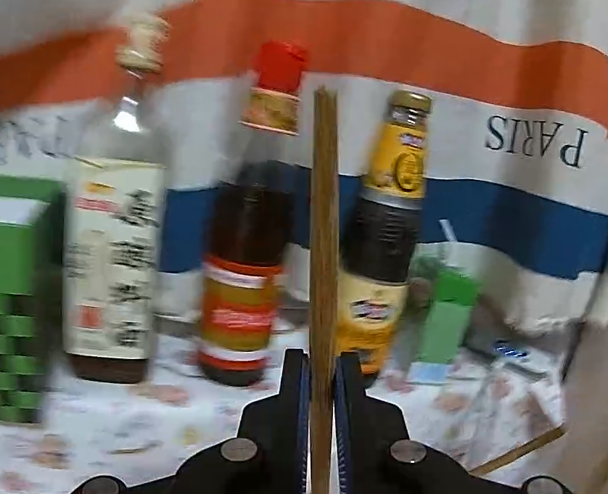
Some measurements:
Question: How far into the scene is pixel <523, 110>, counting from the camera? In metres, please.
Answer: 0.374 metres

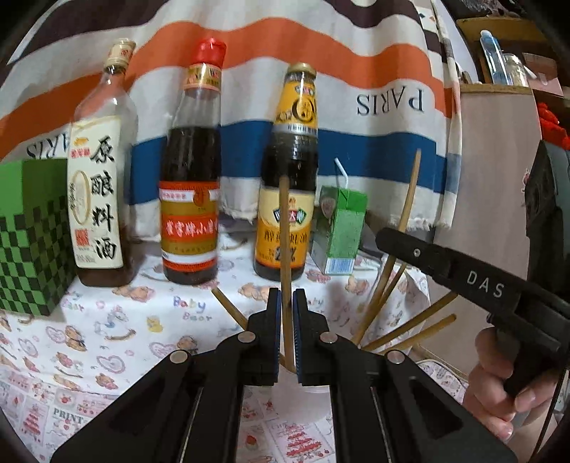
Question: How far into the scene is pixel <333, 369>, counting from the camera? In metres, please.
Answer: 0.065 metres

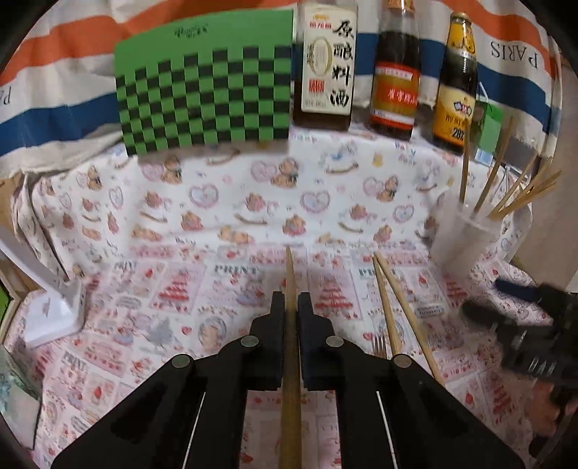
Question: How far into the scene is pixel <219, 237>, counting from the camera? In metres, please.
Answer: 0.287 metres

